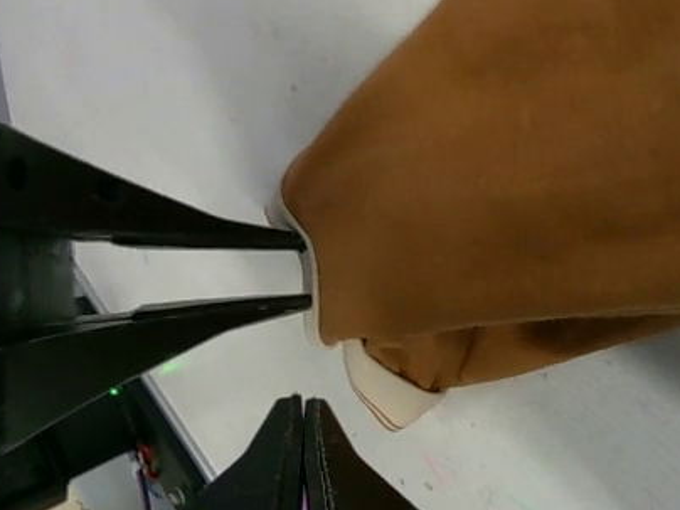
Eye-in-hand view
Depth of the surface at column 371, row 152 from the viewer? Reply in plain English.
About 18.1 cm.
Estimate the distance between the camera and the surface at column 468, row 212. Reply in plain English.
I'd say 15.4 cm.
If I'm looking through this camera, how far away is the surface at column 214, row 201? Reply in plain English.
I'd estimate 30.6 cm.
